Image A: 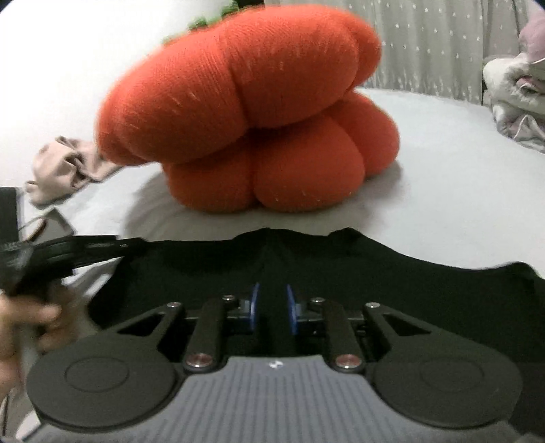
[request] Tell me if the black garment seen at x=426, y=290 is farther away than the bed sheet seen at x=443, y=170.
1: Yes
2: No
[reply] 2
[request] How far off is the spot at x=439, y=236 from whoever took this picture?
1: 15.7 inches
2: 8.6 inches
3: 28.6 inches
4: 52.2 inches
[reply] 2
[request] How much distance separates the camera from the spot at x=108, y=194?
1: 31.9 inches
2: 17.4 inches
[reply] 2
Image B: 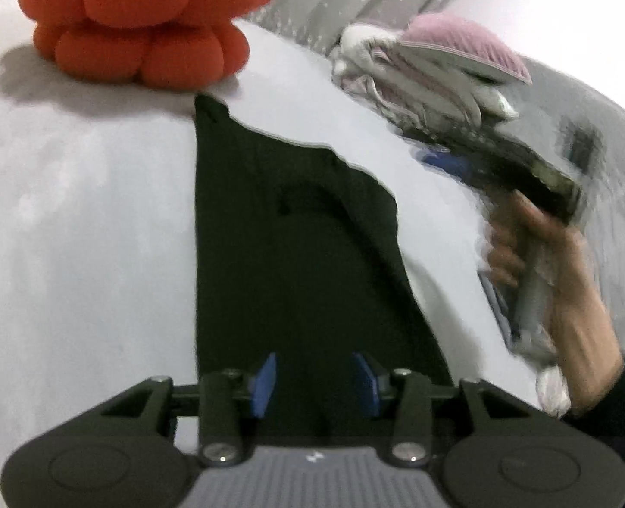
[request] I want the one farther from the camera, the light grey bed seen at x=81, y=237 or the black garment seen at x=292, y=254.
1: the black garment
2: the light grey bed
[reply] 1
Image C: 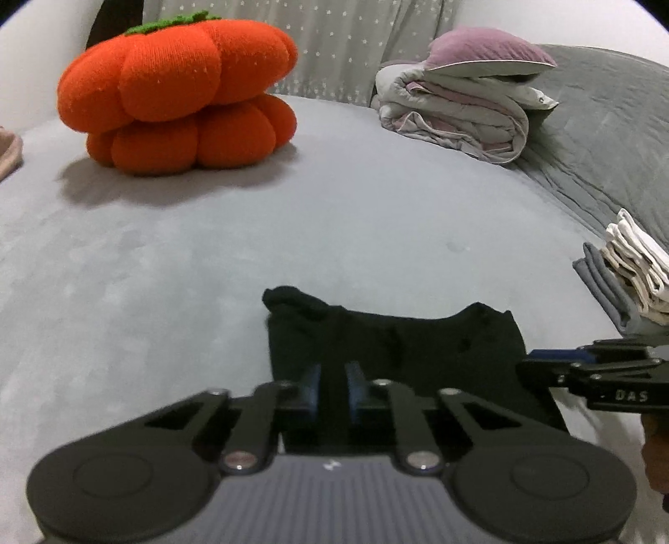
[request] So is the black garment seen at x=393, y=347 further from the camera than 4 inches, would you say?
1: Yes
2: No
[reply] 1
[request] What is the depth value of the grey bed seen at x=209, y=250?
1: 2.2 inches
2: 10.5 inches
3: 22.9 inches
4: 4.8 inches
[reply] 2
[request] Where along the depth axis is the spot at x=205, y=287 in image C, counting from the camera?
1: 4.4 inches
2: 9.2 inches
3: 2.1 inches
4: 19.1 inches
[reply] 2
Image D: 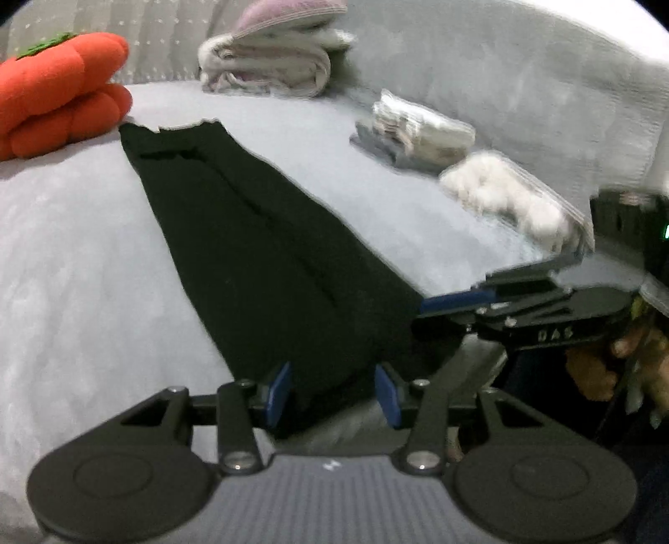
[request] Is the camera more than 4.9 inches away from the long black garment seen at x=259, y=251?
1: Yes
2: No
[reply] 1
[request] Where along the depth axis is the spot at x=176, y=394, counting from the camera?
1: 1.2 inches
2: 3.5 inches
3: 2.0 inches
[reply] 2
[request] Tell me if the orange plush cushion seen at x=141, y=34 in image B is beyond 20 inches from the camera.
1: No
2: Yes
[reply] 1
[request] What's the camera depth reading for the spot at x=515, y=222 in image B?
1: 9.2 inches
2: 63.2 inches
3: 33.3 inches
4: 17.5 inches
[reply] 1
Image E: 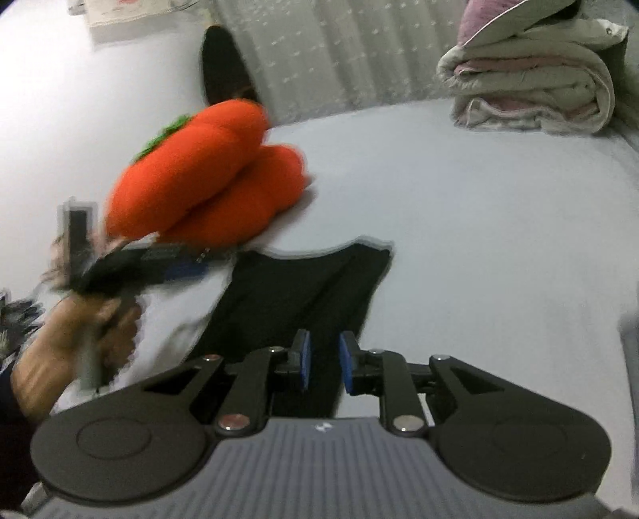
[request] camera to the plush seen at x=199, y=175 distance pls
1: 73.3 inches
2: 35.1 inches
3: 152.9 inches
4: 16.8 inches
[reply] 4
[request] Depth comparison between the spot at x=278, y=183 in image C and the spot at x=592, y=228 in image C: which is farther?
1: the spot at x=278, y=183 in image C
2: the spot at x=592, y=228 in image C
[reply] 2
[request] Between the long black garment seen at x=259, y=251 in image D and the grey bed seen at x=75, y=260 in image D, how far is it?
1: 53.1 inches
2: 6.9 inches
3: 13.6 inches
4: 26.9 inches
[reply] 2
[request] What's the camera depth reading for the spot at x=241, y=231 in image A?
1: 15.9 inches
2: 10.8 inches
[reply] 2
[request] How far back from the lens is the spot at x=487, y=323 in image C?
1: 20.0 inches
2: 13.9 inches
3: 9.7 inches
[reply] 3
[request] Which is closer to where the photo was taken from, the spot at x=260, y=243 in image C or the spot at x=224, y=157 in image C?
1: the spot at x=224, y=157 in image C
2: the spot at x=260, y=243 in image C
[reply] 2
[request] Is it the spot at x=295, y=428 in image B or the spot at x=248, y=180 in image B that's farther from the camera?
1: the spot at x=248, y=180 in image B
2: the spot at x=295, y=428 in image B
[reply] 1
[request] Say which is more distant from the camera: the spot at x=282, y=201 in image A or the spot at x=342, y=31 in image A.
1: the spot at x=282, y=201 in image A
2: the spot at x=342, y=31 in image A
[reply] 1
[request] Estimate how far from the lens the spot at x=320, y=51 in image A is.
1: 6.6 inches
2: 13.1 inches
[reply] 1
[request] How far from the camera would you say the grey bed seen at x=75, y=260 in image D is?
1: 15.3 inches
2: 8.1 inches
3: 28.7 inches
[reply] 2
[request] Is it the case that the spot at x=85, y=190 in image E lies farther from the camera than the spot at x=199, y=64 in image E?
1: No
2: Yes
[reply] 1
